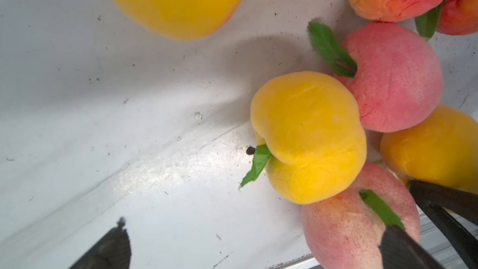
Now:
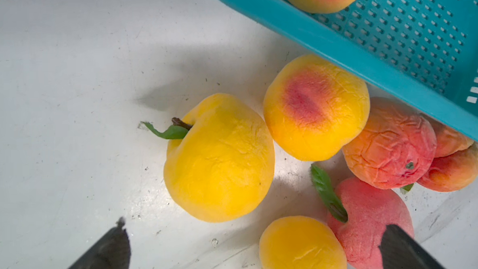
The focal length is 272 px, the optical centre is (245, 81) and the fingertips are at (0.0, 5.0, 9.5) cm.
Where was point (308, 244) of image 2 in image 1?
[306, 85]
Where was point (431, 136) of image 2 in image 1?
out of view
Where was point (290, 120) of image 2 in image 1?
out of view
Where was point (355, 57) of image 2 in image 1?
out of view
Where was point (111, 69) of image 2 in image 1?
out of view
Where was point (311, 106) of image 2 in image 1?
out of view
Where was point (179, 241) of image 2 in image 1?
[154, 113]
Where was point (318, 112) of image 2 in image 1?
out of view
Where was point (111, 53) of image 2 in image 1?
out of view
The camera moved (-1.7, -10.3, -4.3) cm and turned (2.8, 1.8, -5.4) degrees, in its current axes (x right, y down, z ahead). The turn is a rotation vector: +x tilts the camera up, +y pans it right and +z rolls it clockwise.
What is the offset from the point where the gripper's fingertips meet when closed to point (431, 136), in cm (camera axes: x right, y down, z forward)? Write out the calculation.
In image 1: out of view, so can't triangulate
Depth by eye ≈ 21.0 cm
Right of the camera ≈ 14.3 cm
Down from the camera ≈ 3.9 cm
From the fingertips = (right, down, depth) − fingertips = (14.3, 3.9, 21.0) − (0.0, 5.0, 9.5) = (14.3, -1.1, 11.5) cm
Between the fingers? no
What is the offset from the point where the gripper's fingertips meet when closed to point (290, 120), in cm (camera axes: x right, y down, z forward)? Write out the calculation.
In image 1: out of view, so can't triangulate
Depth by eye ≈ 18.1 cm
Right of the camera ≈ 3.0 cm
Down from the camera ≈ 2.4 cm
From the fingertips = (right, down, depth) − fingertips = (3.0, 2.4, 18.1) − (0.0, 5.0, 9.5) = (3.0, -2.6, 8.6) cm
Between the fingers? no
